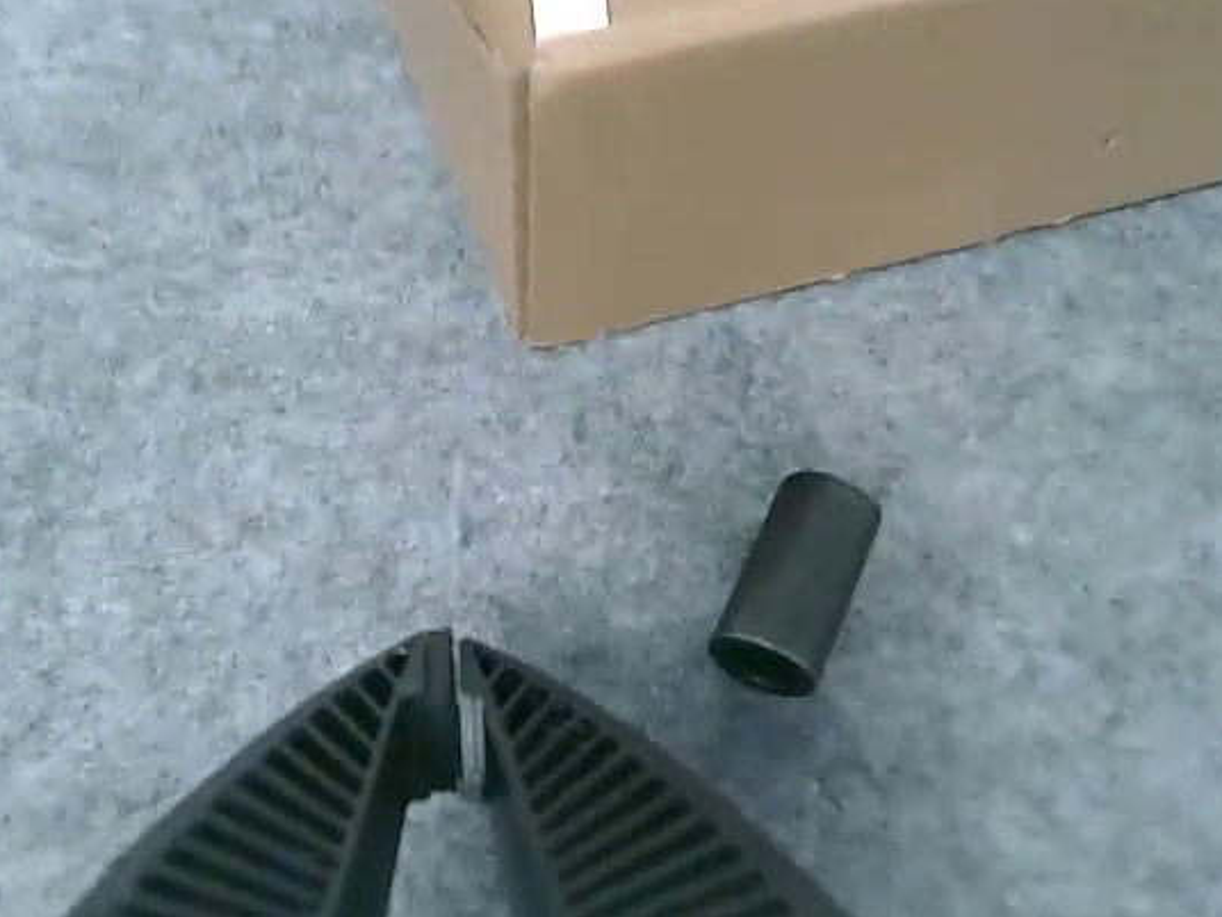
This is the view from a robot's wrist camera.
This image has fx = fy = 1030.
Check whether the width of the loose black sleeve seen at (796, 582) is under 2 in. Yes
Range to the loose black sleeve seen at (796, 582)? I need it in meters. 0.164 m
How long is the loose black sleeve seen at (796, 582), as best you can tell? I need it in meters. 0.038 m
